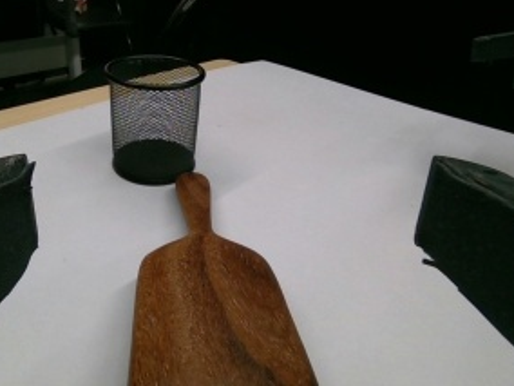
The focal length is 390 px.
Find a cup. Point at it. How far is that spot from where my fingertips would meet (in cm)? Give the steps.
Where the fingertips would meet: at (234, 194), depth ≈ 11.4 cm
Cup: at (165, 149), depth ≈ 35.4 cm
Forward = object depth - fingertip depth = 35.4 - 11.4 = 24.0 cm
Right of the fingertips ≈ -4.1 cm
Down from the fingertips ≈ -2.5 cm
Distance = √(forward² + right² + down²) = √(24.0² + (-4.1)² + (-2.5)²) = 24.5 cm
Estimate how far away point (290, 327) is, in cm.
19.7
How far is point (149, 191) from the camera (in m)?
0.359
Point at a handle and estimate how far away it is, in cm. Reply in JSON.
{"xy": [194, 191], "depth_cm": 32.0}
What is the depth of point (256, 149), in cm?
44.7
